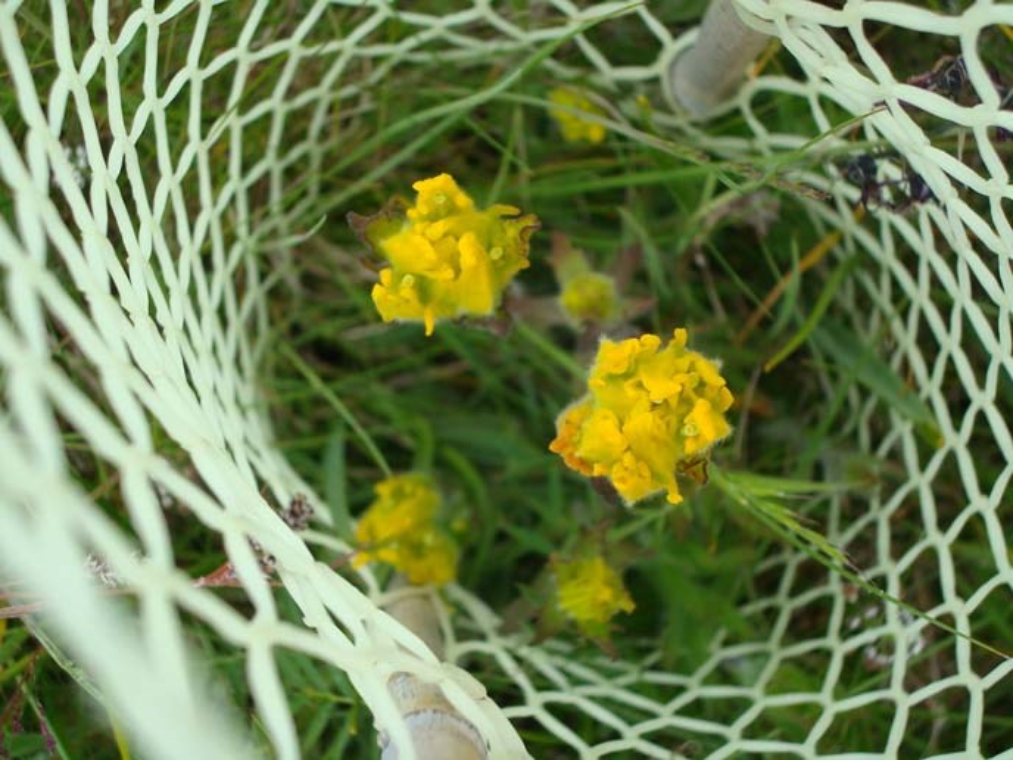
the green leaf at x=876, y=377 distance from viewpoint: 0.406 m
the small yellow flower head at x=443, y=254 distance from lens: 0.333 m
the small yellow flower head at x=443, y=254 grasp width: 0.033 m
distance the yellow flower cluster at x=644, y=416 to the small yellow flower head at x=443, y=254: 0.053 m
the yellow flower cluster at x=644, y=416 grasp width: 0.034 m
